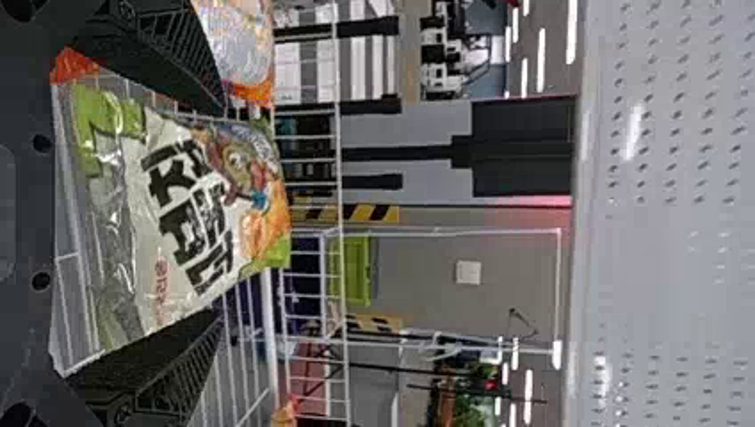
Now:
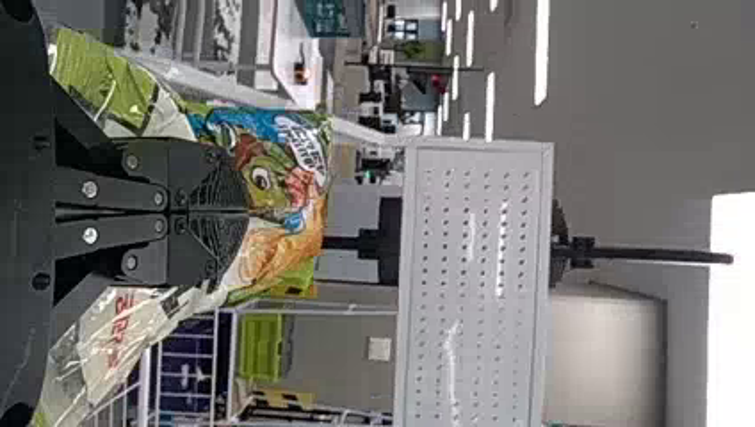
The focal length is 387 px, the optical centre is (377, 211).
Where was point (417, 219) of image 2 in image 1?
[606, 22]
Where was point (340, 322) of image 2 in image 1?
[426, 246]
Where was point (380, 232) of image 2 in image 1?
[473, 138]
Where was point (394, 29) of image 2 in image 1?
out of view
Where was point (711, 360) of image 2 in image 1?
out of view
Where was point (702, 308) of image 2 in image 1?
out of view
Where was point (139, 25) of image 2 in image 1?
out of view
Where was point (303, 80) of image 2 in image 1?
out of view
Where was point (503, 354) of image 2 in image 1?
[734, 208]
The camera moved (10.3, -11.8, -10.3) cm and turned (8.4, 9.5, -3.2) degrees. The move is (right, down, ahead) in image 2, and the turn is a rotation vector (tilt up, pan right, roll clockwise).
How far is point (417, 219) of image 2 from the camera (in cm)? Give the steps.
In image 1: (606, 22)
Lens distortion: small
Without the rotation = (606, 22) rotated by (-8.4, -9.5, 3.2) degrees = (524, 109)
Shift in y = 109 - 219 = -110 px
Pixels from centre = 109 - 211 = -102 px
Depth = (focal length * move down - pixels from centre * move ahead) / shift = (387 * (-11.8) - (-102) * (-10.3)) / (-110) = (-4566.6 - 1050.6) / (-110) = -5617.2 / (-110) = 51.1 cm
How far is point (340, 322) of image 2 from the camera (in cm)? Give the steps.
In image 1: (426, 246)
Lens distortion: small
Without the rotation = (426, 246) rotated by (-8.4, -9.5, 3.2) degrees = (358, 305)
Shift in x = 358 - 340 = 18 px
Pixels from centre = 358 - 377 = -19 px
Depth = (focal length * move right - pixels from centre * move ahead) / shift = (387 * 10.3 - (-19) * (-10.3)) / 18 = (3986.1 - 195.7) / 18 = 3790.4 / 18 = 210.6 cm
